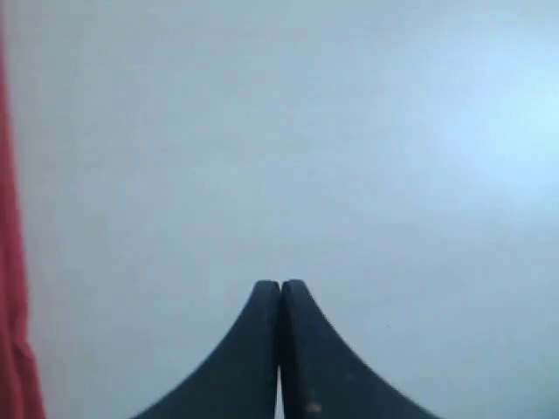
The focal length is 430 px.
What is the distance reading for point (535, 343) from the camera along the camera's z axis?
337 millimetres

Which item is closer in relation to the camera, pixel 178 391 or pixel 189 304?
pixel 178 391

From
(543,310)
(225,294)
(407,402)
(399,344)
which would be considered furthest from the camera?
(543,310)

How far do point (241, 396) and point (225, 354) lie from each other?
1.4cm

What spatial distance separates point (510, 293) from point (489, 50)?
176 mm

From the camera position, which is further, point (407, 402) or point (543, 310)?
point (543, 310)

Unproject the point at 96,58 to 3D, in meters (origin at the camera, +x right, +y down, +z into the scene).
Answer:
(-0.088, -0.065, 0.211)

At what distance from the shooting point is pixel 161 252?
230mm

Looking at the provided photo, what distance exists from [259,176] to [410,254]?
11.8 cm

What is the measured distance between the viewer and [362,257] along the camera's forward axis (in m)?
0.274

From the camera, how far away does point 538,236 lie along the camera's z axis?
0.325m

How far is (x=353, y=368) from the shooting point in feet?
0.247

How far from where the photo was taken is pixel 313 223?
260mm

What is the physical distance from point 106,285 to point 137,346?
0.125 ft

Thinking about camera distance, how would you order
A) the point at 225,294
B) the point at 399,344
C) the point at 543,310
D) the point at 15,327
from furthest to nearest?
1. the point at 543,310
2. the point at 399,344
3. the point at 225,294
4. the point at 15,327

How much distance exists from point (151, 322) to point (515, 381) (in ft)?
0.921

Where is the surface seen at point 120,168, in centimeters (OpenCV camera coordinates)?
(-8.0, -1.2, 21.9)

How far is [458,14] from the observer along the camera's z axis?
0.914 feet

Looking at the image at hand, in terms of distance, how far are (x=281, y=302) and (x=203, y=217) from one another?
0.142 m

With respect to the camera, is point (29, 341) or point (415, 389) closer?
point (29, 341)

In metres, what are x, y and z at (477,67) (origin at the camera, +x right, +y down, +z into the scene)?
(0.132, -0.083, 0.288)

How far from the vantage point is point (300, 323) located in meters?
0.091

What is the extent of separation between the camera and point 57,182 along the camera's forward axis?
20.9 cm
